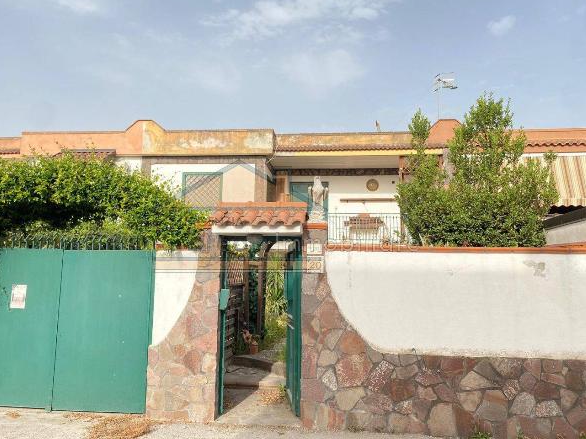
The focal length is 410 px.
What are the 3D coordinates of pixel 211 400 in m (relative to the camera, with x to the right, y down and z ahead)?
(-1.31, 2.89, 6.62)

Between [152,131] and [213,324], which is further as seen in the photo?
[152,131]

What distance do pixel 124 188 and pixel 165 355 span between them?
10.5 ft

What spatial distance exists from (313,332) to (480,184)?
5.64m

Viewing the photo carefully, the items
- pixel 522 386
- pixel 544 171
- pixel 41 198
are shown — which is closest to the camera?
pixel 522 386

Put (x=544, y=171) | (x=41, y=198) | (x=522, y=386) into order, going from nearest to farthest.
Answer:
(x=522, y=386)
(x=41, y=198)
(x=544, y=171)

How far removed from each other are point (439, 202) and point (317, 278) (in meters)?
4.37

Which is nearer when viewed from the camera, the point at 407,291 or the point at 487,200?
the point at 407,291

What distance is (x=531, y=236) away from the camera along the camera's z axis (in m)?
8.91

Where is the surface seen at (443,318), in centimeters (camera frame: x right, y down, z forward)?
(233, 153, 648)

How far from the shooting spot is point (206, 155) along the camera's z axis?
16453 millimetres

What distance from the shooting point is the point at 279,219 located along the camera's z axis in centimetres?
652

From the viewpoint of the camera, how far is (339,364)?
647cm

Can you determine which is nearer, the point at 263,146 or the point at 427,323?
the point at 427,323

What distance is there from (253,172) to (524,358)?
1194cm

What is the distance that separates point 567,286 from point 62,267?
26.8 ft

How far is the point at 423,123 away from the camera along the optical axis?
1166 centimetres

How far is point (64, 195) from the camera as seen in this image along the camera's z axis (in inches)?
297

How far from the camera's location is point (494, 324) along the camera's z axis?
6404 millimetres

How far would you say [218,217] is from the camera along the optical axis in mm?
6810

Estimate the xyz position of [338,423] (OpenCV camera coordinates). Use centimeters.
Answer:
(69, 311, 636)

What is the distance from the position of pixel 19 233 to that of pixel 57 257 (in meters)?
1.25

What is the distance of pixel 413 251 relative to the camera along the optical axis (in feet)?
21.9
